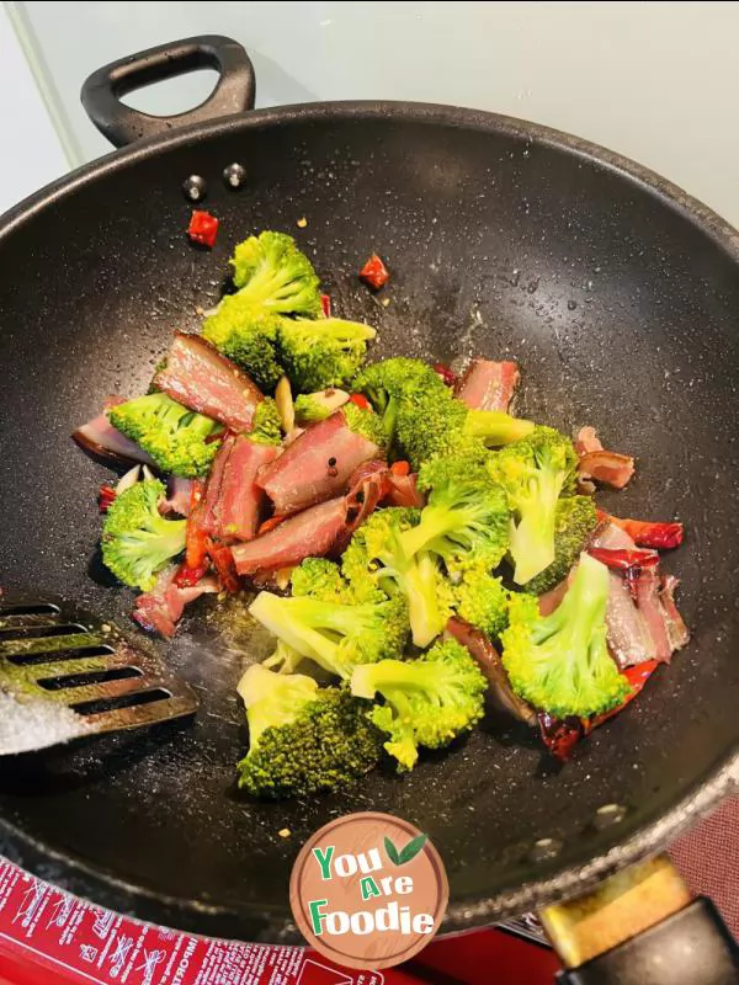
Distance of the gold metal handle at [615, 910] from the lens?
(A) 0.33 m
(B) 0.16 m
A
I need to know: is the broccoli floret at [564, 649] nearer the camera than the wok handle at [160, 70] is?
(A) No
(B) Yes
B
Could you tell me how far apart the chopped red chili at [648, 531] and the cured meat strip at [312, 528] really are?
(A) 0.27 m
(B) 0.55 m
(C) 0.13 m
C
